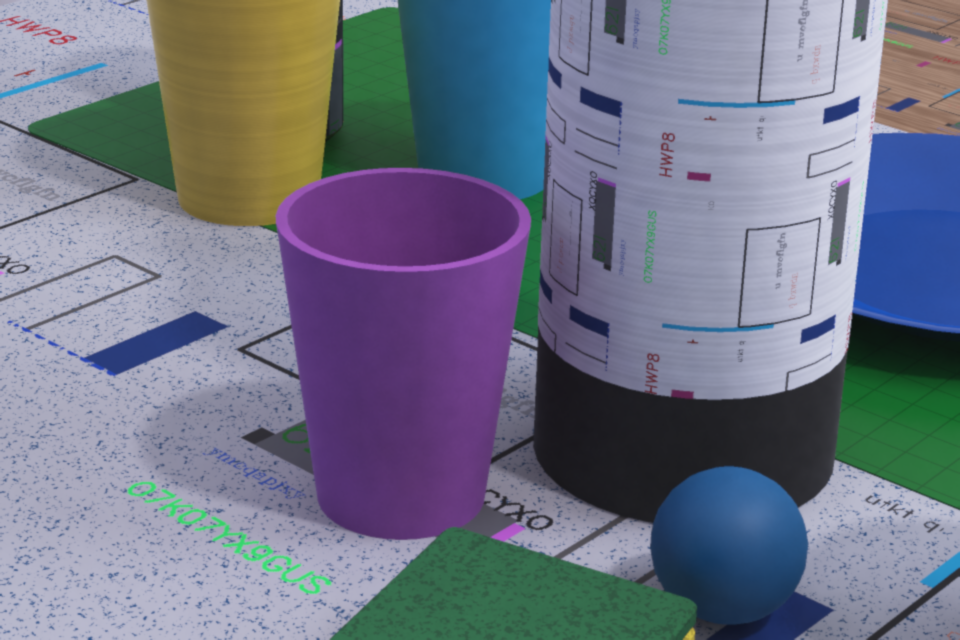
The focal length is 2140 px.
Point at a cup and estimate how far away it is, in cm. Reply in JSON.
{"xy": [402, 340], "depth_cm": 54.3}
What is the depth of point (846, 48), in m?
0.537
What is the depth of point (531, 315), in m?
0.701
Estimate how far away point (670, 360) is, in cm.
56.5
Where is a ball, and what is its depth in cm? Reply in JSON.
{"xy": [729, 544], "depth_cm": 52.4}
